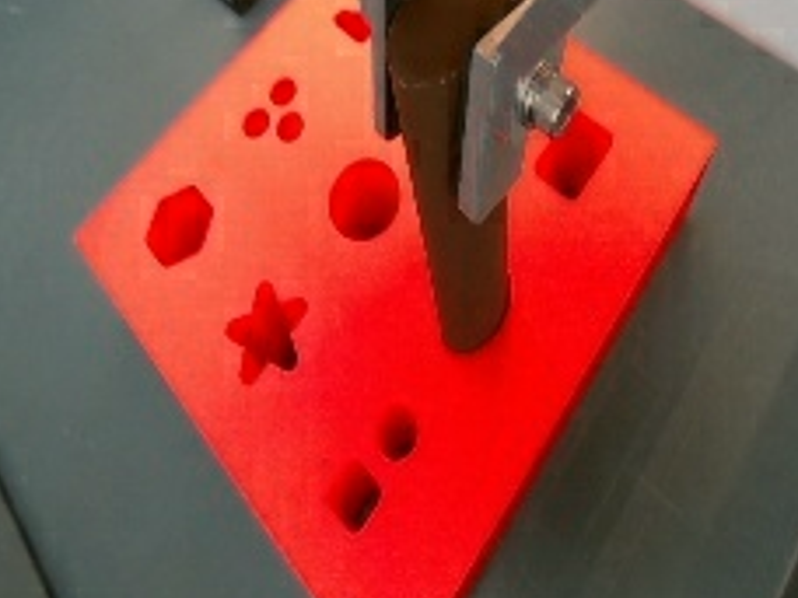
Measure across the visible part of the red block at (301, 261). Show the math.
Physical size ≈ 23.2 cm
Opposite edges: (140, 165), (564, 418)
Size in pixels = √((564 − 140)² + (418 − 165)²) = 494 px
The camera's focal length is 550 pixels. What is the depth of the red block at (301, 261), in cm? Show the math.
Depth = focal length × physical size / size in pixels = 550 × 23.2 / 494 = 25.8 cm
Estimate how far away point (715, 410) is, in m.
0.252
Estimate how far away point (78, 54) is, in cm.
41.0
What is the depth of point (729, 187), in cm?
29.4
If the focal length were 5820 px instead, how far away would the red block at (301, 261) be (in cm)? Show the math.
Depth = focal length × physical size / size in pixels = 5820 × 23.2 / 494 = 273.3 cm
